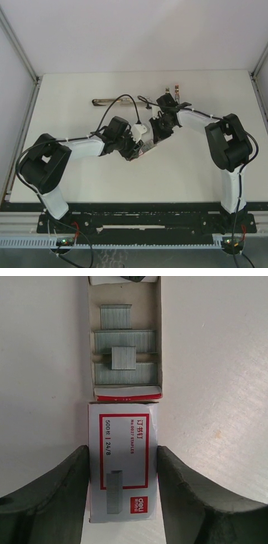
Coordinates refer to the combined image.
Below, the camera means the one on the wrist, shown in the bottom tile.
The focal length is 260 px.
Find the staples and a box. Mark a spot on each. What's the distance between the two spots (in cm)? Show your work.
Staples: pixel (125, 341), depth ≈ 14.5 cm
Box: pixel (123, 426), depth ≈ 13.7 cm
Difference across the image ≈ 4.8 cm
Depth difference = 14.5 - 13.7 = 0.8 cm
Distance = sqrt(difference across the image^2 + depth difference^2) = sqrt(4.8^2 + 0.8^2) = 4.9 cm
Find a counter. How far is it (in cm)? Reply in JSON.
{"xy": [260, 396], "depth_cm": 15.7}
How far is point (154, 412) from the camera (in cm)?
13.8
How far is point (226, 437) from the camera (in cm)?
15.9
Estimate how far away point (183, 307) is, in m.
0.145
